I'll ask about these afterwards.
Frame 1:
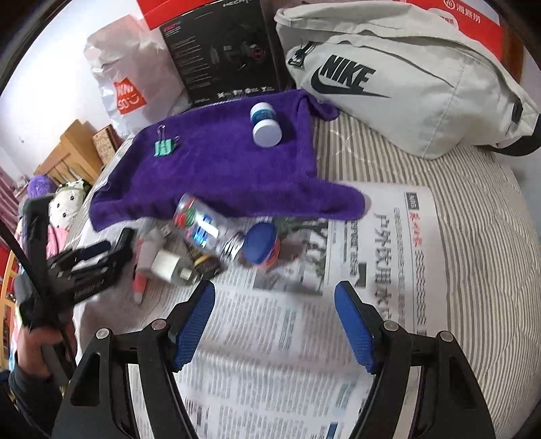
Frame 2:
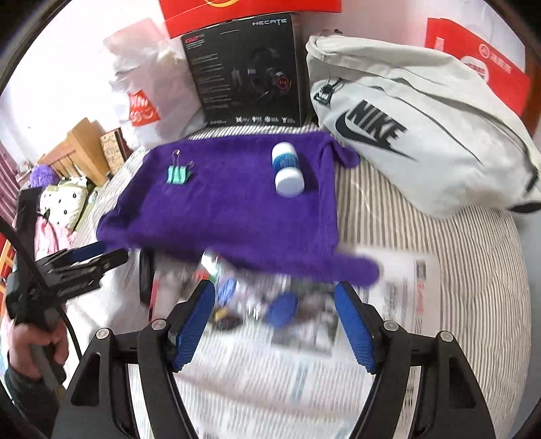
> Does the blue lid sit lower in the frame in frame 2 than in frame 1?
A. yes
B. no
A
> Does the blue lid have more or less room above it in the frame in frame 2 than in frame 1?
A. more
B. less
A
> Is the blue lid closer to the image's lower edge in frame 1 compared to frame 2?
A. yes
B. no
B
